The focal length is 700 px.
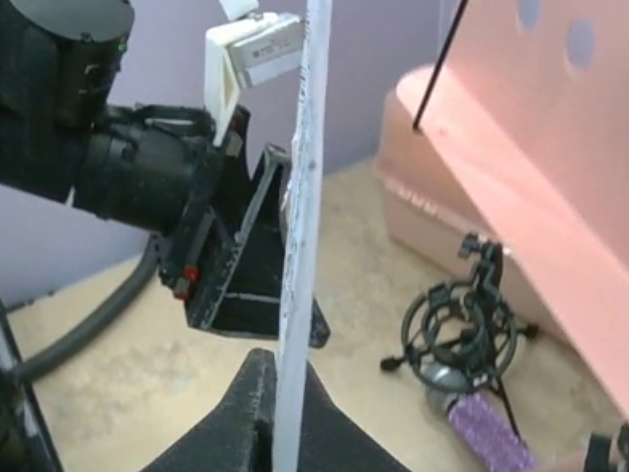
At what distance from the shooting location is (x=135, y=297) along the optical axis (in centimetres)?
88.4

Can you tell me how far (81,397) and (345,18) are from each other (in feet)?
2.00

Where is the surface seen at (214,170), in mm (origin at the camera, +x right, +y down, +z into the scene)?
(-52, -33, 360)

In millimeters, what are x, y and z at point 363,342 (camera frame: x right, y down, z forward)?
(55, 123, 798)

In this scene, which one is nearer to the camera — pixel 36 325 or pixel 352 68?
pixel 36 325

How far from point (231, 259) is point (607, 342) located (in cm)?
18.1

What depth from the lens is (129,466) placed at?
69.7 cm

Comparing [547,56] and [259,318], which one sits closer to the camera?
[547,56]

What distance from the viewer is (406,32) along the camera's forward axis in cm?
105.5

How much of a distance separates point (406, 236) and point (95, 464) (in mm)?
460

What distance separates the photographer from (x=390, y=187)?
0.84 m

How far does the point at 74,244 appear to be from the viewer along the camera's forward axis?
937 mm

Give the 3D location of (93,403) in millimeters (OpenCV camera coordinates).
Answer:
(-248, 189, 762)

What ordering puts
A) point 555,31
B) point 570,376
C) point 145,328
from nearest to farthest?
point 555,31 < point 570,376 < point 145,328

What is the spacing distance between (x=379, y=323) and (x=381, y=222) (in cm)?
18.5

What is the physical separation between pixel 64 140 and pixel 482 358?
0.38m

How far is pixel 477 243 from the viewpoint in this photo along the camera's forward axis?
2.039 ft

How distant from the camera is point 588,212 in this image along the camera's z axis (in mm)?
278

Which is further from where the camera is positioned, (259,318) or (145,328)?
(145,328)

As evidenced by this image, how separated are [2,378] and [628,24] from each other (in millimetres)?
583

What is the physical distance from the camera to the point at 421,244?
34.44 inches

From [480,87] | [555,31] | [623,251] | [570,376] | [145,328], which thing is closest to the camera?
[623,251]

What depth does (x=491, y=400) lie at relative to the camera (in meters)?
0.70
